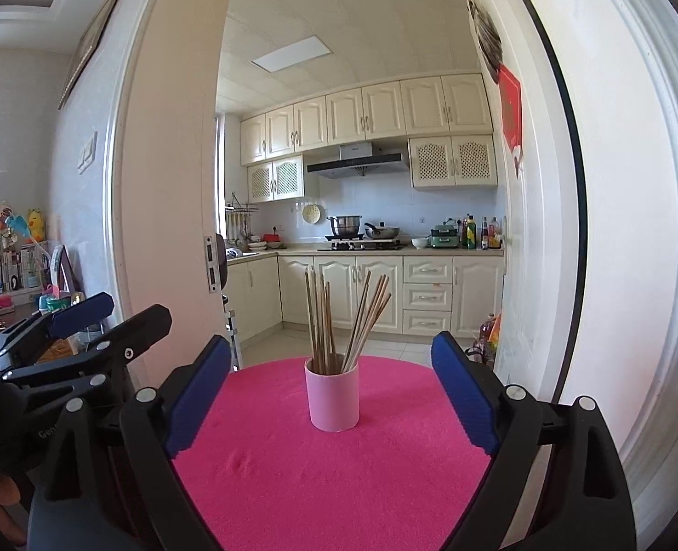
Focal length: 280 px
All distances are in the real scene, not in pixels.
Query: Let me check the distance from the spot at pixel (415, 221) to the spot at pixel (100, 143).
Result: 251 centimetres.
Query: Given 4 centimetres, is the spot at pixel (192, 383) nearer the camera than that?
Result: Nope.
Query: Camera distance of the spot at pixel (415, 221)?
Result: 257 centimetres.
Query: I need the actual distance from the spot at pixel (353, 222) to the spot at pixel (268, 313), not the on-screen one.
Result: 117 centimetres.
